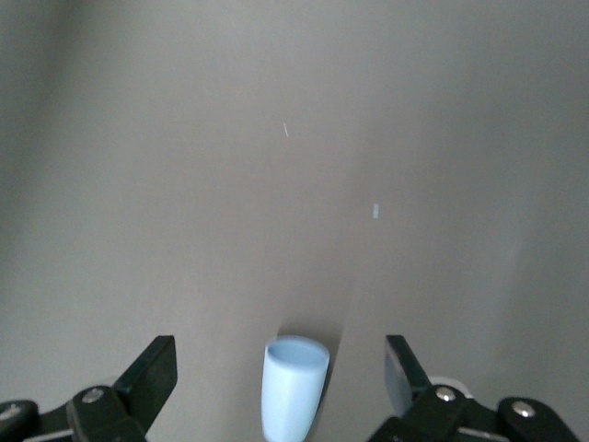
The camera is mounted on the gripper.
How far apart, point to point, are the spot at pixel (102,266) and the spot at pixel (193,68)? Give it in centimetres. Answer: about 28.4 centimetres
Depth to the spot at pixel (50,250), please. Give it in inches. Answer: about 18.0 inches
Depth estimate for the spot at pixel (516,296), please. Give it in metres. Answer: about 0.473 metres
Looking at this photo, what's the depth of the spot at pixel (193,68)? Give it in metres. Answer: about 0.465 metres
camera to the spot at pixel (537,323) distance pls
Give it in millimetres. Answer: about 473 millimetres
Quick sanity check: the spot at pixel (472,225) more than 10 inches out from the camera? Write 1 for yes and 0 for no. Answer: 1
